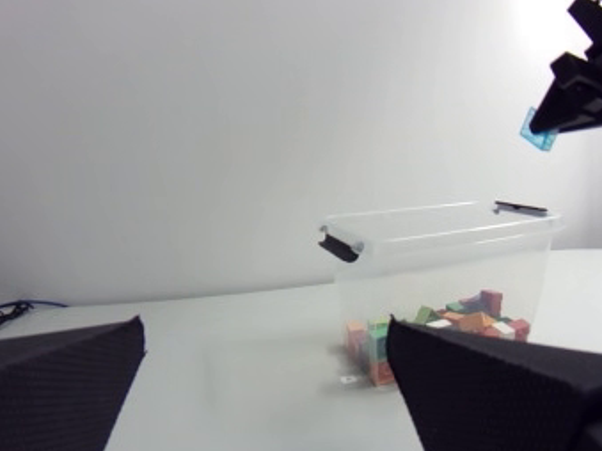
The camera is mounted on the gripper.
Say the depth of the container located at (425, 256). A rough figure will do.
38 cm or so.
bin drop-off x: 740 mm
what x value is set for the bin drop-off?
The bin drop-off x is set to 740 mm.
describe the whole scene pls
A white table stands against a plain pale wall, with a clear tub holding red, green and orange blocks on the right side. Two dark textured gripper fingers reach in from the bottom corners, and a black gripper at the top right holds a light blue see-through object. Some dark and blue cables lie at the far left.
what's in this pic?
A clear plastic bin of colourful blocks sits on a white table, with dark gripper fingers in the foreground and another gripper holding a light blue translucent piece at the upper right.
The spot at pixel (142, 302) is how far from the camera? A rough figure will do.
Looks like 75 cm.
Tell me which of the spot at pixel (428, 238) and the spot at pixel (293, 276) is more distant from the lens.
The farther one is the spot at pixel (293, 276).
